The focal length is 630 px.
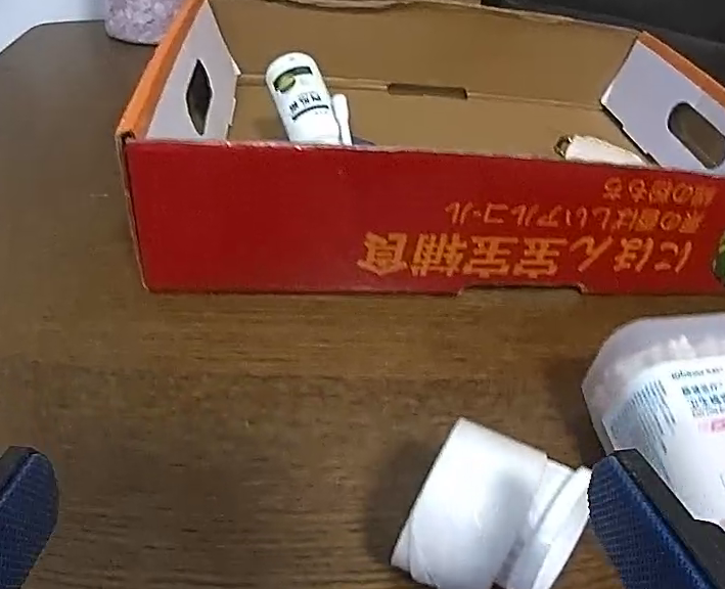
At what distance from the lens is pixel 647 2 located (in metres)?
0.461

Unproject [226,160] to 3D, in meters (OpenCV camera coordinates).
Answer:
(-0.046, -0.045, 0.206)

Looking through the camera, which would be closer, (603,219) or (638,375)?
(638,375)

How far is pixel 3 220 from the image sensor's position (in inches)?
10.75

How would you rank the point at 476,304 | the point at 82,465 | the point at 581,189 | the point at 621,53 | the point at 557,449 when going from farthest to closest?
the point at 621,53
the point at 476,304
the point at 581,189
the point at 557,449
the point at 82,465

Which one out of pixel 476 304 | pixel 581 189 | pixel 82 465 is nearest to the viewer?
pixel 82 465

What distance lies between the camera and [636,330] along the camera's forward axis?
193 millimetres

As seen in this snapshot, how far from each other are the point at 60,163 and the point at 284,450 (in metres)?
0.223

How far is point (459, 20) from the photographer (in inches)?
15.68

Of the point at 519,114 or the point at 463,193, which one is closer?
the point at 463,193

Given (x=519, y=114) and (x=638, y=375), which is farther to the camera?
(x=519, y=114)

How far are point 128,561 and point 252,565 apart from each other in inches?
1.40

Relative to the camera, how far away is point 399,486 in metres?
0.190

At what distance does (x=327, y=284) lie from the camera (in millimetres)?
251

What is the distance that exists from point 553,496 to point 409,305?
0.123m

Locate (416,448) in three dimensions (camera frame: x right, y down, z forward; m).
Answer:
(0.018, 0.050, 0.203)

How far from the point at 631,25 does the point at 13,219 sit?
49.2 centimetres

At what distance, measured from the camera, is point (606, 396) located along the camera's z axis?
0.193 metres

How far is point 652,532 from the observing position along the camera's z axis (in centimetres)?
8.6

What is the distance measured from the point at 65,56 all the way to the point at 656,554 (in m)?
0.518

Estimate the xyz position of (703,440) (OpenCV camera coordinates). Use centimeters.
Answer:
(9.8, 4.2, 16.0)

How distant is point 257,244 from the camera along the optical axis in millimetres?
233

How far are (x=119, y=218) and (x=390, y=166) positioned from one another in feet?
0.472
